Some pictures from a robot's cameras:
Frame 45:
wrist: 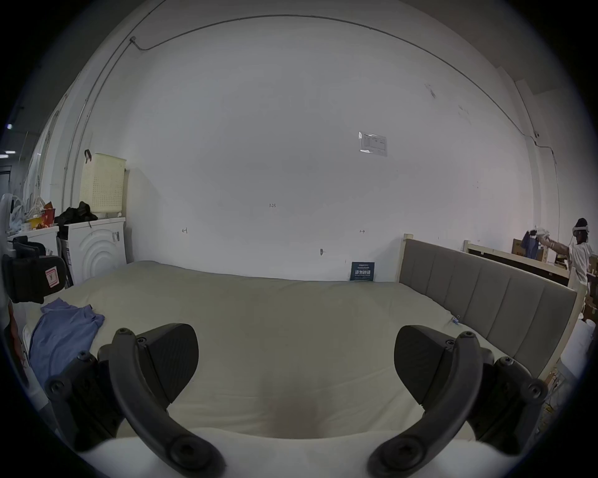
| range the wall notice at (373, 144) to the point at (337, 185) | 0.436 meters |
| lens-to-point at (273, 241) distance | 1.134 meters |
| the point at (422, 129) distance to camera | 1.055 meters |
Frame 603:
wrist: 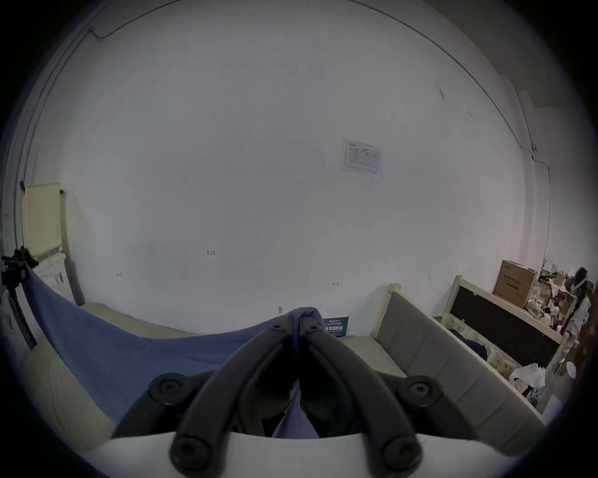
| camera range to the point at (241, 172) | 0.694 meters |
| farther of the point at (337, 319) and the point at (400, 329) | the point at (337, 319) |
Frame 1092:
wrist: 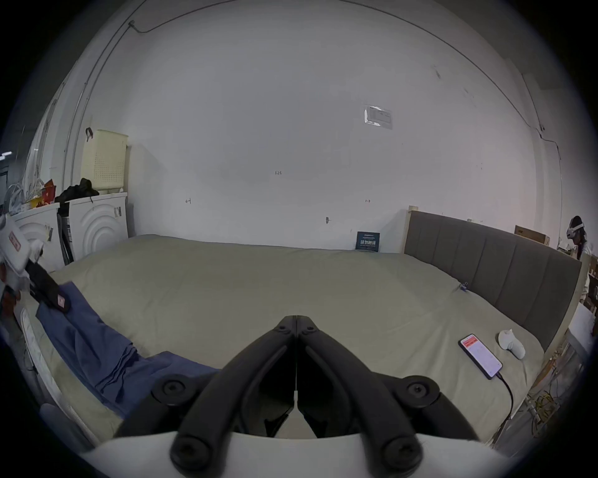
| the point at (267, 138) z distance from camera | 1.007 meters |
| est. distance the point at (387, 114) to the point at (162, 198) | 1.784 meters |
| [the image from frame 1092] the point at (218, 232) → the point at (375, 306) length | 1.046 meters |
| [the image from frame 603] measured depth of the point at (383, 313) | 0.890 meters |
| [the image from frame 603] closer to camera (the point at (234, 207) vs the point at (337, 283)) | the point at (234, 207) |
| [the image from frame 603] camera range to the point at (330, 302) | 0.885 meters |
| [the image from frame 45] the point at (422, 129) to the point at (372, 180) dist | 0.735 meters |
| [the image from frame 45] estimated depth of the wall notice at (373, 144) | 1.072 meters |
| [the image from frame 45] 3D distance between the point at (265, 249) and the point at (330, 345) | 0.768 meters |
